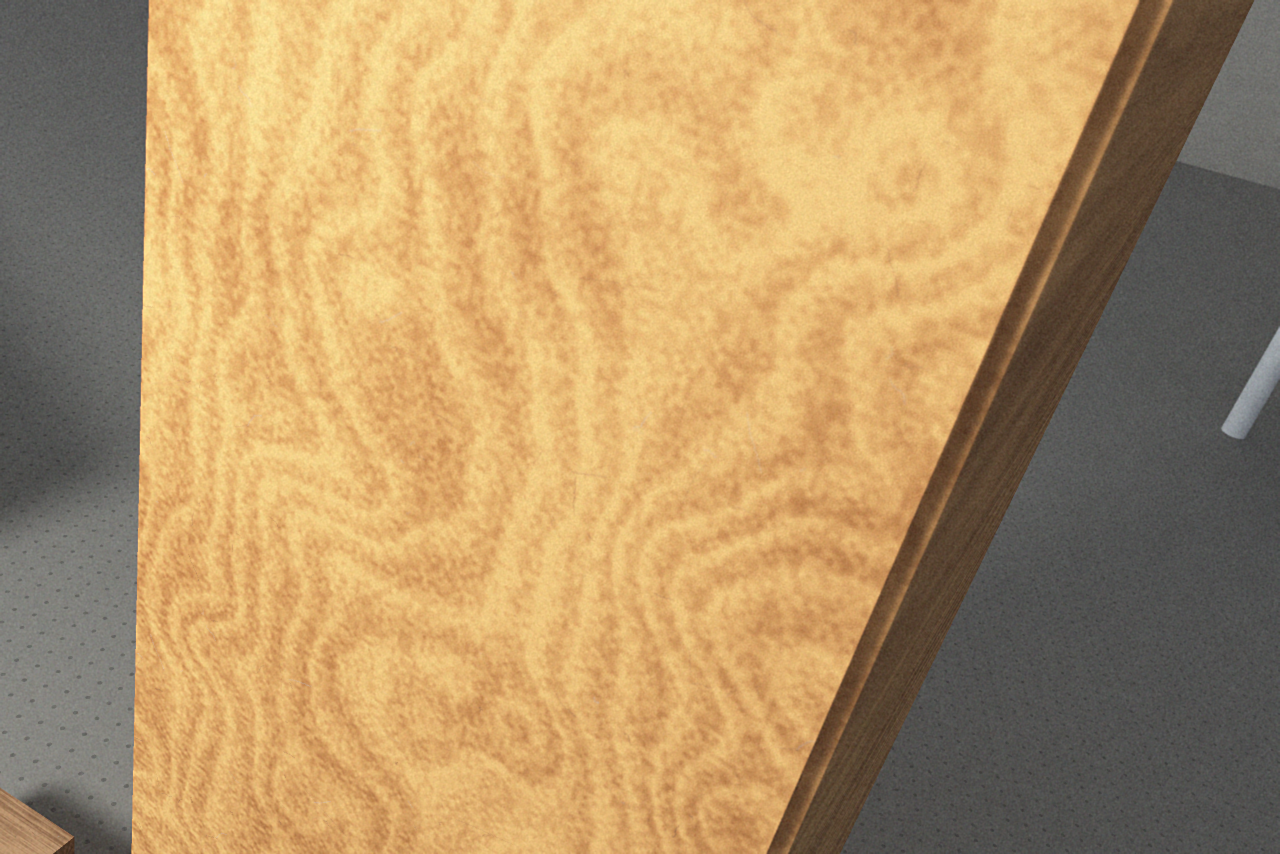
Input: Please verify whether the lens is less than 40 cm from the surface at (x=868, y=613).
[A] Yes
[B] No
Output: A
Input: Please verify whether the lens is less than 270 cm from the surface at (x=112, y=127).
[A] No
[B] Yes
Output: B
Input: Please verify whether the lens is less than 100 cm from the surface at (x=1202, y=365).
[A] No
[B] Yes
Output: A
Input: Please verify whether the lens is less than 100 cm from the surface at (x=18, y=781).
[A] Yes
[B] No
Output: A
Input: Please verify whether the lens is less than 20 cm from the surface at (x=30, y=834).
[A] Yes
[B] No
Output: B
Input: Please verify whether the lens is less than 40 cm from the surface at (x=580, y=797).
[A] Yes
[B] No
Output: A
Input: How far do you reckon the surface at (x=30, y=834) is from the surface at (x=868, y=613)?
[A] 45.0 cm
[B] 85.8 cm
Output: A
